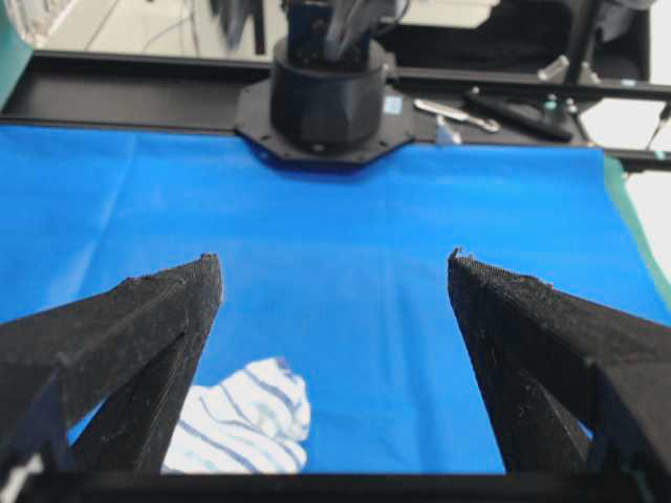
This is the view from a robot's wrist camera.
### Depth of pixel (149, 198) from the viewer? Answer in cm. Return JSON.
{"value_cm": 67.4}

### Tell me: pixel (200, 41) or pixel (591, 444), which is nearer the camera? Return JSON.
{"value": "pixel (591, 444)"}

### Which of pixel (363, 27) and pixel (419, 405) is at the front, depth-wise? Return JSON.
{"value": "pixel (419, 405)"}

